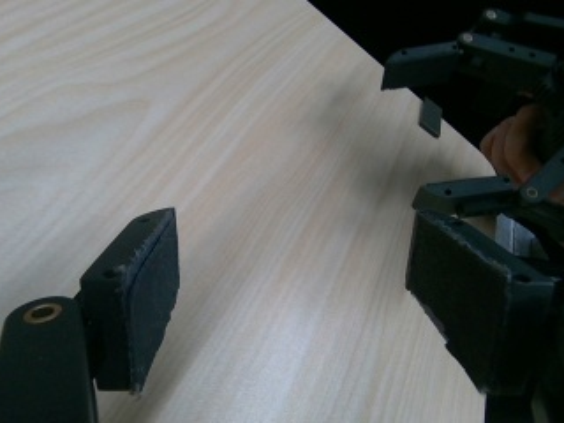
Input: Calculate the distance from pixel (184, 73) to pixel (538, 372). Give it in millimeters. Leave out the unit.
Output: 207
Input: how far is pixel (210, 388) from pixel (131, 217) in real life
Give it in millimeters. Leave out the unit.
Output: 75
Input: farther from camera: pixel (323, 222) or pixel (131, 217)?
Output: pixel (323, 222)
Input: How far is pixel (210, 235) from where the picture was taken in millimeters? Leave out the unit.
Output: 172
